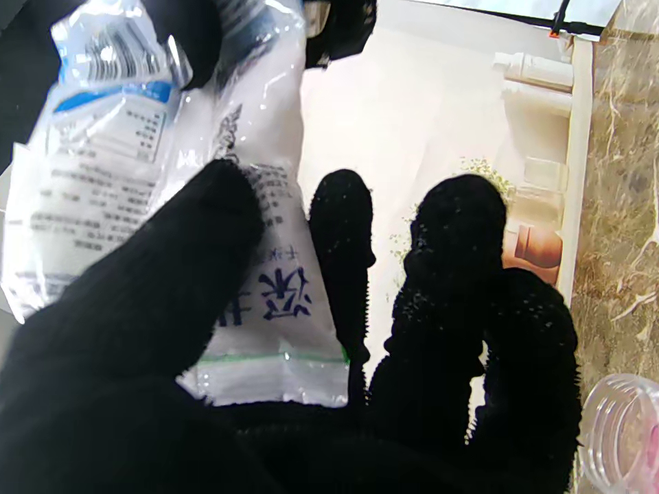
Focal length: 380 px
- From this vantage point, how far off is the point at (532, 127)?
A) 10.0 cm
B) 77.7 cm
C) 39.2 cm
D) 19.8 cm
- B
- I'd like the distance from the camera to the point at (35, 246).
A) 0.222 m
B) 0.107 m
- B
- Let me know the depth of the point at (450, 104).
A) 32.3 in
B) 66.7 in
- A
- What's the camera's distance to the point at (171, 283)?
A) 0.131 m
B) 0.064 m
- B
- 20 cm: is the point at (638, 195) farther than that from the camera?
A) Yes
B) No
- A
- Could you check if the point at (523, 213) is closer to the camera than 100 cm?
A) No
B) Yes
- B
